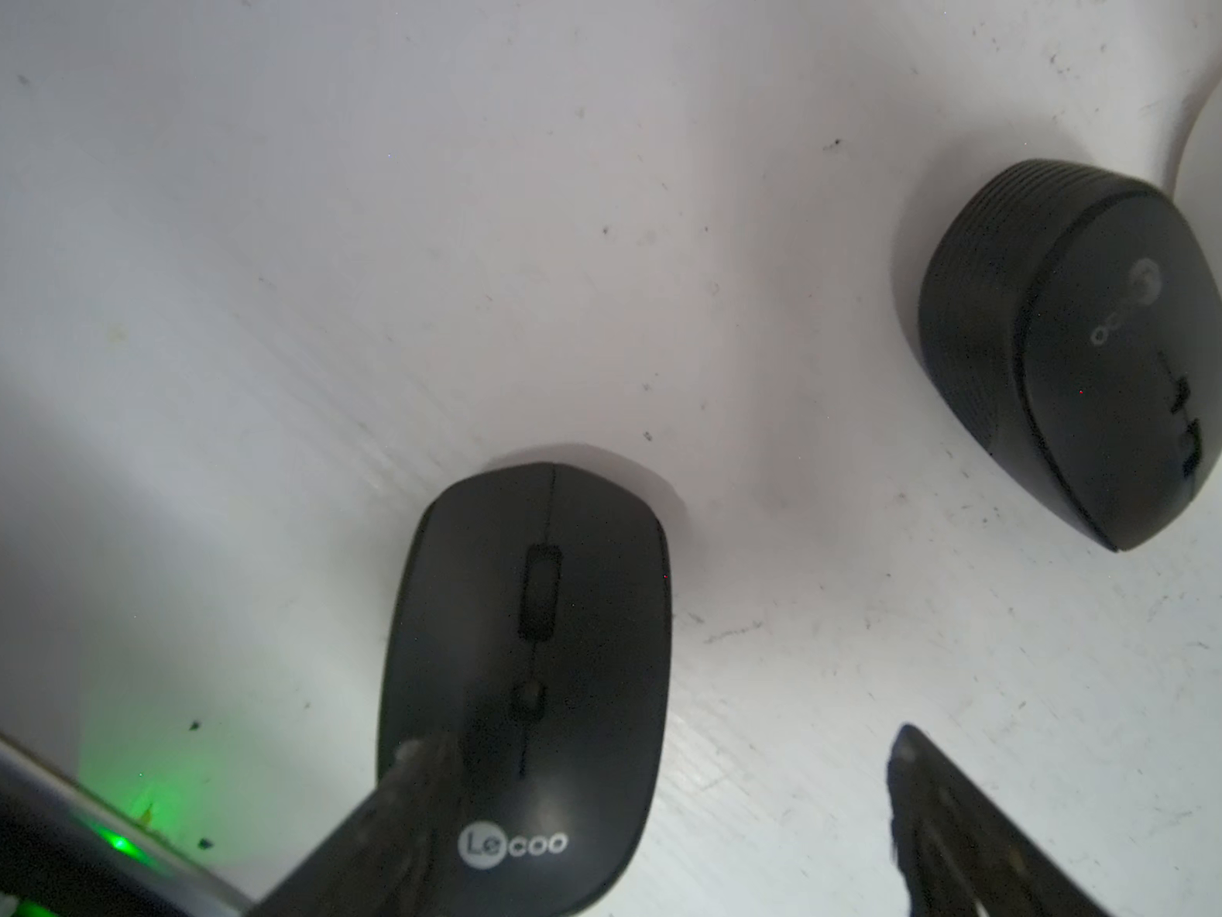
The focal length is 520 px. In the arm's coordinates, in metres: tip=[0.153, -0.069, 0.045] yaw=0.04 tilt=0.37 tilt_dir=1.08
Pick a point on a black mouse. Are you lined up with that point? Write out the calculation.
Black mouse: pixel (531, 633)
Spot straight below the gripper: (657, 702)
Gap right in the image ≈ -0.024 m
Gap up in the image ≈ 0.016 m
Image right, in the arm's axes = (cos(yaw), sin(yaw)) = (cos(0.04), sin(0.04)) = (0.999, 0.040)
Image up, in the arm's axes = (-sin(yaw), cos(yaw)) = (-0.040, 0.999)
Move = gap right × image right + gap up × image up = -0.024 × (0.999, 0.040) + 0.016 × (-0.040, 0.999) = (-0.025, 0.015) m
Target = tip + move = (0.153, -0.069) + (-0.025, 0.015) = (0.128, -0.054) m
Distance to move = √((-0.025)² + 0.015²) = 0.029 m
Lined up (within 0.02 m)? 0.029 ≥ 0.02, so no
